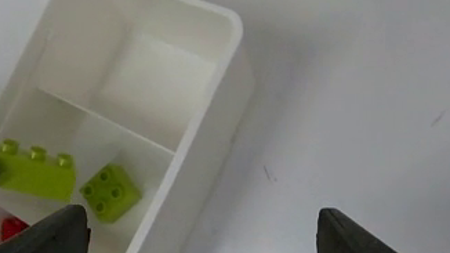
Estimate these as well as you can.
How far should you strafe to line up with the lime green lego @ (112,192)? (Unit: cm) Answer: left 7.4
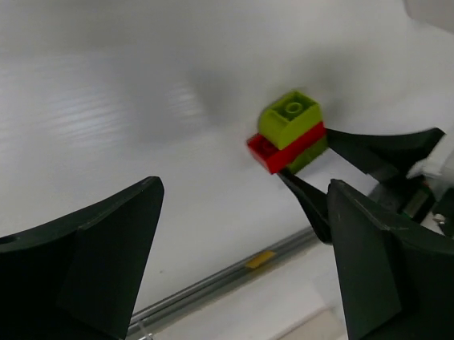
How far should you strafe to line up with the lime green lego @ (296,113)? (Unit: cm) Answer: right 4.2
